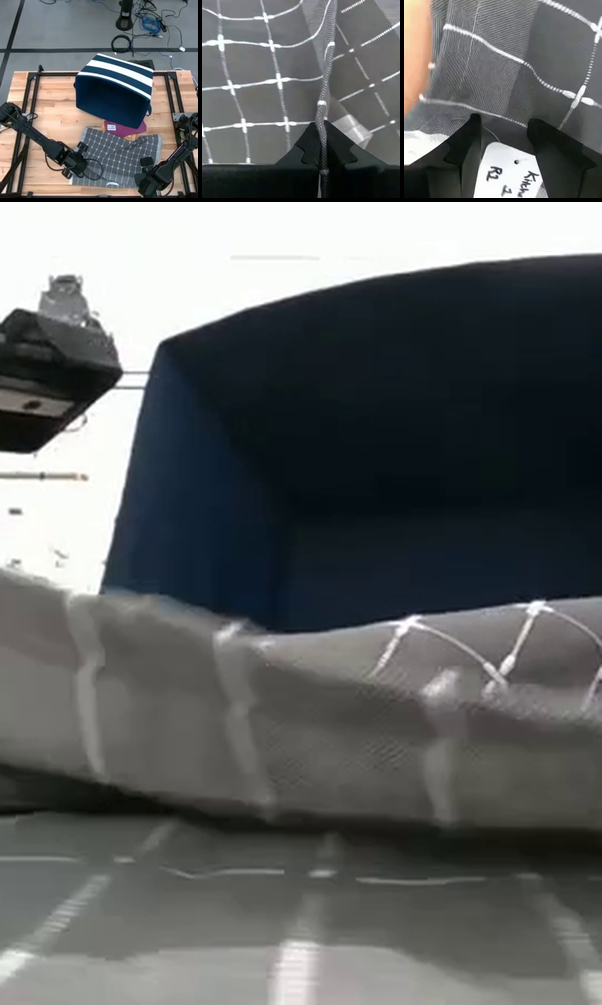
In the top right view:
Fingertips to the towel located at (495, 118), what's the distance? roughly 1.0 centimetres
